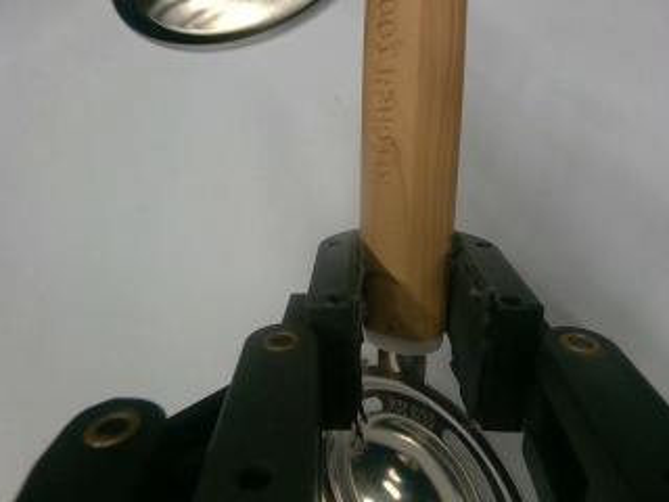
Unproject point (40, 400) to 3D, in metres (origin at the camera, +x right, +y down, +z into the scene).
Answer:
(-0.110, 0.056, 0.175)

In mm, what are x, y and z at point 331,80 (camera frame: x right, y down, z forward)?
(-1, -75, 201)

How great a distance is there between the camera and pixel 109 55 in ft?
0.77

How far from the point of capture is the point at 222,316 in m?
0.17

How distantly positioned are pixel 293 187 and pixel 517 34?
0.381ft

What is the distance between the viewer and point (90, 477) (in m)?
0.05

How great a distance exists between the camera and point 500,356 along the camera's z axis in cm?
7.5

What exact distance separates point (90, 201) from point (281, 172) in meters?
0.09

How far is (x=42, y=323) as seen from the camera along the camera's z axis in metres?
0.19

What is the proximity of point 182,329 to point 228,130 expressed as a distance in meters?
0.09

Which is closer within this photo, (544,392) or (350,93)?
(544,392)

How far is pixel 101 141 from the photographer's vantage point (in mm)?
215

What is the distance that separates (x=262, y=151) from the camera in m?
0.20

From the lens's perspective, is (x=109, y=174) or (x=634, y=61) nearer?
(x=634, y=61)

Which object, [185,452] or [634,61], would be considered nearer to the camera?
[185,452]

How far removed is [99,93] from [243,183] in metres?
0.10

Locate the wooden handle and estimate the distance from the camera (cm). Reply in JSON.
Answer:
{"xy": [410, 157], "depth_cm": 9.0}

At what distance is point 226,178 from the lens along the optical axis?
0.19 meters
